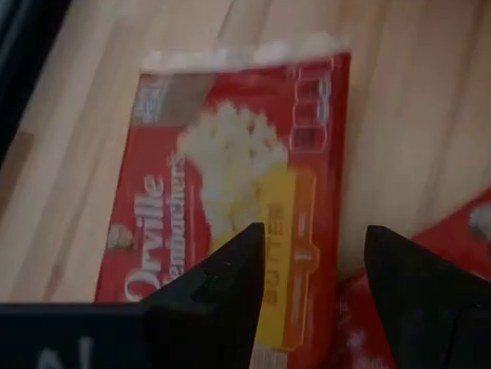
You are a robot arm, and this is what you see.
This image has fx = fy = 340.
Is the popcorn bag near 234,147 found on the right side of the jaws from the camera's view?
no
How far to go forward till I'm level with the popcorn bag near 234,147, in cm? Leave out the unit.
2.6
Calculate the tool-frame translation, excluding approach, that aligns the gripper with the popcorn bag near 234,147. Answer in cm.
left by 3.0, up by 2.4
